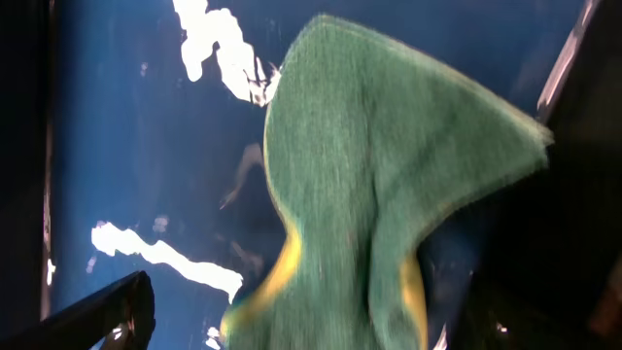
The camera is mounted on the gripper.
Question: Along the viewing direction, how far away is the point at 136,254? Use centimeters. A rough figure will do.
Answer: About 13 cm.

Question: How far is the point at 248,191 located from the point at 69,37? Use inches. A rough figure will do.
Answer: About 3 in.

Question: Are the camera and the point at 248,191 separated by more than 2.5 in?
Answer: Yes.

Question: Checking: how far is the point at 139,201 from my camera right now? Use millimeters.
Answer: About 126 mm.

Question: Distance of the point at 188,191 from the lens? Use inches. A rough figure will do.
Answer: About 5 in.

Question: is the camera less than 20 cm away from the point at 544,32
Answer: Yes.

